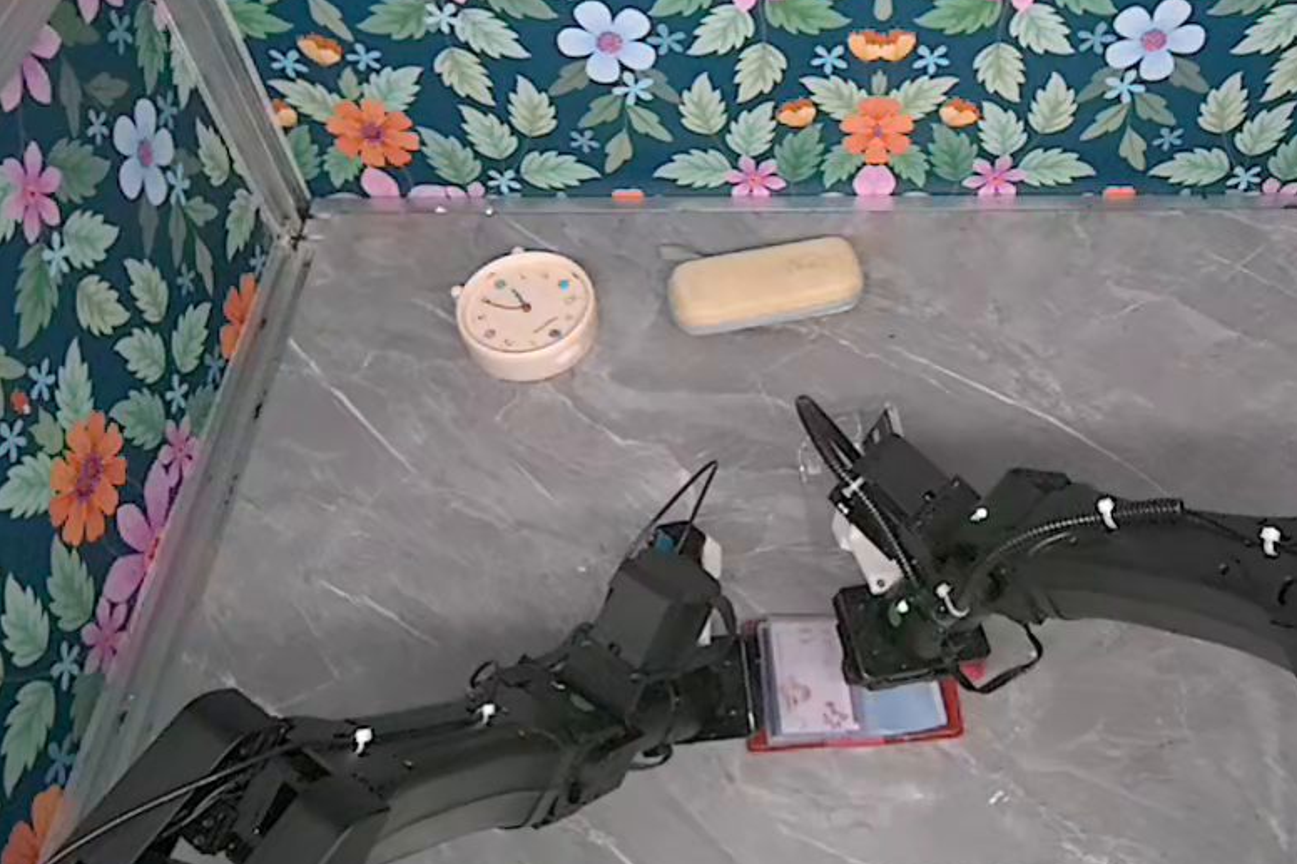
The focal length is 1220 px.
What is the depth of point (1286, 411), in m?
1.077
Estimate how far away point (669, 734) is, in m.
0.775
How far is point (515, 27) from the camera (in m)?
1.109
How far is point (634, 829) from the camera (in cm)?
86.1
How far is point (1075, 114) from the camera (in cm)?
118.9
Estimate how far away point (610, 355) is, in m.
1.121
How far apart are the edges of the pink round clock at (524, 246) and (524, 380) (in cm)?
13.3
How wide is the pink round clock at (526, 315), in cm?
12.8
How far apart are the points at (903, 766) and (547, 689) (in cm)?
31.9
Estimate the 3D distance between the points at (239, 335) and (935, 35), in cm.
73.0
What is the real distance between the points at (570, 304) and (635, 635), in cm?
46.3
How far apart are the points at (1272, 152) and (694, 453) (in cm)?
65.4
